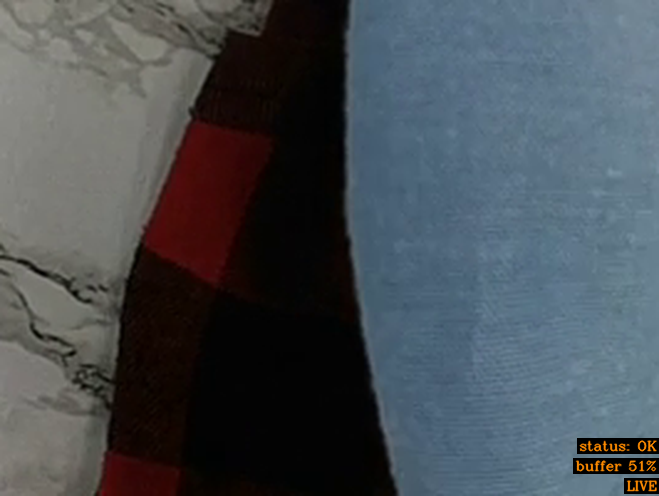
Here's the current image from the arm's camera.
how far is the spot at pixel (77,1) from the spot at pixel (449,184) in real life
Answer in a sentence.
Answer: The spot at pixel (77,1) lies at a distance from the spot at pixel (449,184) of about 11.0 centimetres.
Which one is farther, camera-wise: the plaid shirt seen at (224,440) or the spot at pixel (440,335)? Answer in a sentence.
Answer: Of the two, the plaid shirt seen at (224,440) and the spot at pixel (440,335), the farther is the plaid shirt seen at (224,440).
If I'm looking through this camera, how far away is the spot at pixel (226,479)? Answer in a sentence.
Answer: The distance from the camera to the spot at pixel (226,479) comes out to 15.0 centimetres.
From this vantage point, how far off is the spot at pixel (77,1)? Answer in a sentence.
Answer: The distance between the lens and the spot at pixel (77,1) is 16.5 centimetres.
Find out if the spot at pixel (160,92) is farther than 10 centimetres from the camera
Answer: Yes.
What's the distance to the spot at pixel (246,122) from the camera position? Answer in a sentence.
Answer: The z-distance from the camera to the spot at pixel (246,122) is 13.9 centimetres.
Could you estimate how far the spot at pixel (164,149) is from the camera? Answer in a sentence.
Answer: The spot at pixel (164,149) lies at roughly 17.1 centimetres from the camera.
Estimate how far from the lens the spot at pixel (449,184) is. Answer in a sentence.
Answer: In camera coordinates, the spot at pixel (449,184) has a depth of 8.9 centimetres.
